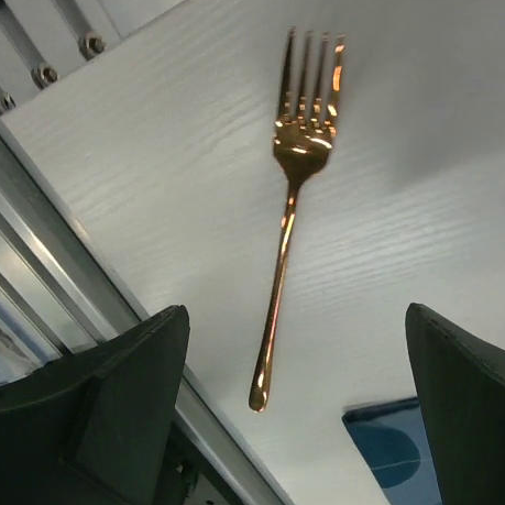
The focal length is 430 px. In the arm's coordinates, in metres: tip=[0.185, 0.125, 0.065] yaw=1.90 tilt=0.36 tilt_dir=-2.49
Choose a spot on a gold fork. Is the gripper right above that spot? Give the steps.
Gold fork: at (303, 141)
Going straight down, the gripper lands at: (310, 242)
Offset right in the picture ≈ -0.003 m
Offset up in the picture ≈ 0.047 m
Picture right, in the arm's axes = (cos(yaw), sin(yaw)) = (cos(1.90), sin(1.90)) = (-0.323, 0.946)
Picture up, in the arm's axes = (-sin(yaw), cos(yaw)) = (-0.946, -0.323)
Move = offset right * picture right + offset up * picture up = -0.003 * (-0.323, 0.946) + 0.047 * (-0.946, -0.323) = (-0.043, -0.018) m
New position = tip + move = (0.185, 0.125) + (-0.043, -0.018) = (0.142, 0.107) m
Length of the move = sqrt((-0.043)^2 + (-0.018)^2) = 0.047 m
Lined up (within 0.02 m)? 0.047 >= 0.02, so no
